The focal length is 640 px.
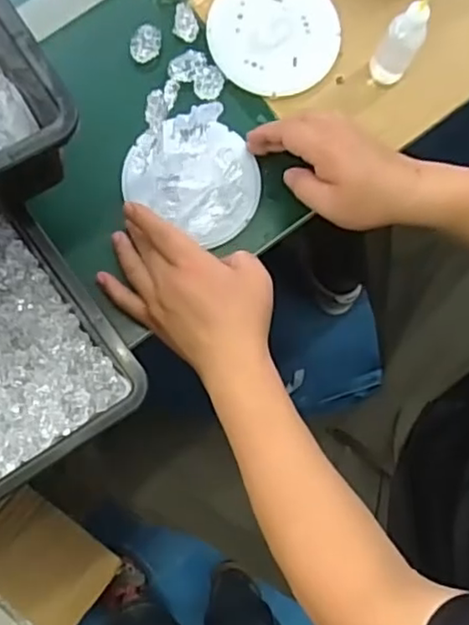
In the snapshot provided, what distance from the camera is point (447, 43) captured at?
70.5 centimetres

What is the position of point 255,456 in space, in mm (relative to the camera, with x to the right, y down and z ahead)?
(18, 121, 522)

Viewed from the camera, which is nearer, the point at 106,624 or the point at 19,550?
the point at 19,550

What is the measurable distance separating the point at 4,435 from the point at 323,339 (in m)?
1.01

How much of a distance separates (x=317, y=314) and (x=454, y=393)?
0.77 m

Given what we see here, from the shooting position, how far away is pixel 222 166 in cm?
64.2

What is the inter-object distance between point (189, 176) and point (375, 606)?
0.42 metres

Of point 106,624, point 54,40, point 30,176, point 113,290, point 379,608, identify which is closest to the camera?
point 379,608

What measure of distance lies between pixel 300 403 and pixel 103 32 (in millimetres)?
737

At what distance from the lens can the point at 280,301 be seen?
57.85 inches

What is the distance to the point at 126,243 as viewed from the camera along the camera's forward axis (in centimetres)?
60.6

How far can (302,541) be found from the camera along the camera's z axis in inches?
19.19

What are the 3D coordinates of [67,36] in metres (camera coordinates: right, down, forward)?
(-0.171, -0.277, 0.678)

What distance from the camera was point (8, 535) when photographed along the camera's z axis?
966 millimetres

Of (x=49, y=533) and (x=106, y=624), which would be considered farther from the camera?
(x=106, y=624)

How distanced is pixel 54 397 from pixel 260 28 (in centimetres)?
42.9

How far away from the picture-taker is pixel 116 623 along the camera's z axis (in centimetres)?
115.4

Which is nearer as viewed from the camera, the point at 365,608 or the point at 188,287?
the point at 365,608

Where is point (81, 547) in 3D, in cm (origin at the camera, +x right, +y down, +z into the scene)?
(-24.7, 38.0, 97.8)

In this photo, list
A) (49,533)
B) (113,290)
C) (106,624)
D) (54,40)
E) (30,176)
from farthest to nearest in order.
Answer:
(106,624) → (49,533) → (54,40) → (113,290) → (30,176)

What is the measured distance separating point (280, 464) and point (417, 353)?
1.055 feet

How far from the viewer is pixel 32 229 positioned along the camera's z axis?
0.53 m

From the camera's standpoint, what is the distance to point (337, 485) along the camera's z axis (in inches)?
20.01
